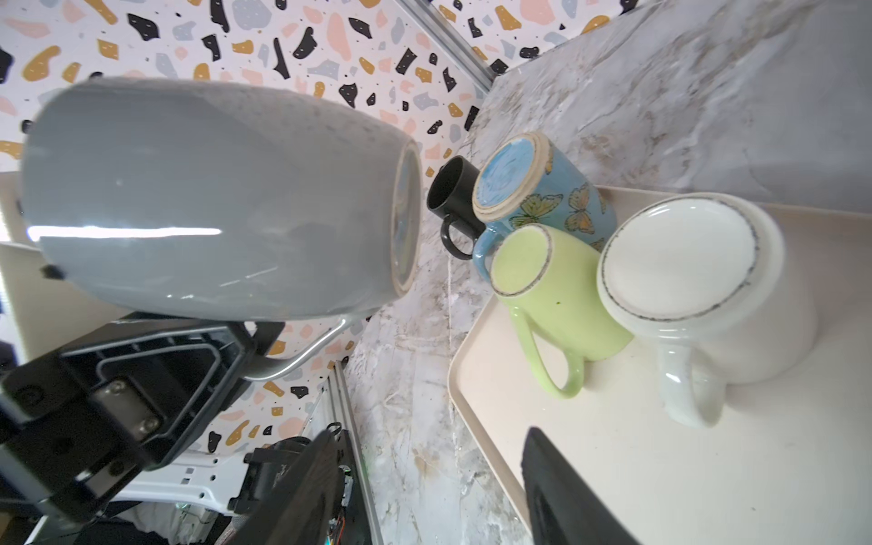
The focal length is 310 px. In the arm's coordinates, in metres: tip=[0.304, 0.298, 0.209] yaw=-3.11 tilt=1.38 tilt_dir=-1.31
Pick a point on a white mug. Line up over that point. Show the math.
White mug: pixel (698, 292)
Where the gripper would land: (678, 528)
Gap right in the picture ≈ 0.078 m
Gap up in the picture ≈ 0.068 m
Picture right, in the arm's axes = (cos(yaw), sin(yaw)) = (cos(-3.11), sin(-3.11)) = (-1.000, -0.032)
Picture up, in the arm's axes = (-sin(yaw), cos(yaw)) = (0.032, -1.000)
Move = gap right × picture right + gap up × picture up = 0.078 × (-1.000, -0.032) + 0.068 × (0.032, -1.000) = (-0.076, -0.070) m
New position = tip + move = (0.304, 0.298) + (-0.076, -0.070) = (0.228, 0.228) m
Length of the move = √((-0.076)² + (-0.070)²) = 0.103 m
Lined up before the move (within 0.02 m)? 0.103 ≥ 0.02, so no
